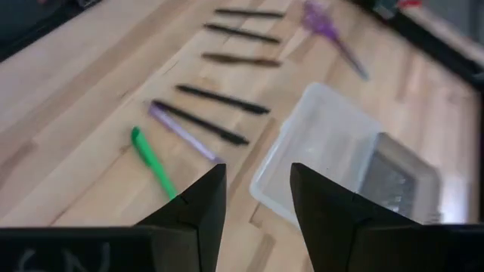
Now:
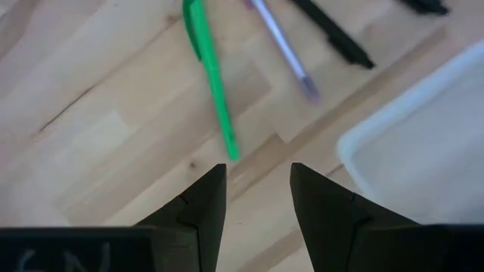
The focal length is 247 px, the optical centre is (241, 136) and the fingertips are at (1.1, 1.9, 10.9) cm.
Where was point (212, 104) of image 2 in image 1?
[163, 192]
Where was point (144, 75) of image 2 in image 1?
[110, 187]
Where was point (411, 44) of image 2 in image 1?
[261, 128]
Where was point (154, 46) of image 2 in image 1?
[114, 166]
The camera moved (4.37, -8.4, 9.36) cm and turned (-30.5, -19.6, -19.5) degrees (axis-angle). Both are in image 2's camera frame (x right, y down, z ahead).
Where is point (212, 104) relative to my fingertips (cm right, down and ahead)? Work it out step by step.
Same point in image 1: (163, 192)
Lens distortion: small
Without the rotation = (163, 192) rotated by (30.5, 19.6, 19.5) degrees = (258, 44)
Disparity in y = 44 − 104 = -60 px
Pixels from centre = 44 − 136 = -92 px
Depth = (focal length × move down − pixels from centre × move ahead) ÷ disparity = (247 × (-8.4) − (-92) × 9.36) ÷ (-60) = (-2074.8 − (-861.12)) ÷ (-60) = -1213.68 ÷ (-60) = 20.2 cm
Right of the camera = (x − centre x) × depth ÷ focal length = (212 − 241) × 20.2 ÷ 247 = -2.4 cm
Down from the camera = (y − centre y) × depth ÷ focal length = (104 − 136) × 20.2 ÷ 247 = -2.6 cm
Offset = (right, down, depth) − fingertips = (-2.4, -2.6, 20.2) − (1.1, 1.9, 10.9) = (-3.5, -4.5, 9.3) cm
Is that point where the fingertips would close? no
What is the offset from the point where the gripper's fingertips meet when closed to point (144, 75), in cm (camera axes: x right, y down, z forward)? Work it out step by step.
Same point in image 1: (110, 187)
Lens distortion: small
Without the rotation = (110, 187) rotated by (30.5, 19.6, 19.5) degrees = (213, 23)
Disparity in x = 213 − 144 = 69 px
Pixels from centre = 213 − 241 = -28 px
Depth = (focal length × move right − pixels from centre × move ahead) ÷ disparity = (247 × 4.37 − (-28) × 9.36) ÷ 69 = (1079.39 − (-262.08)) ÷ 69 = 1341.47 ÷ 69 = 19.4 cm
Right of the camera = (x − centre x) × depth ÷ focal length = (144 − 241) × 19.4 ÷ 247 = -7.6 cm
Down from the camera = (y − centre y) × depth ÷ focal length = (75 − 136) × 19.4 ÷ 247 = -4.8 cm
Offset = (right, down, depth) − fingertips = (-7.6, -4.8, 19.4) − (1.1, 1.9, 10.9) = (-8.7, -6.7, 8.5) cm
Is that point where the fingertips would close? no
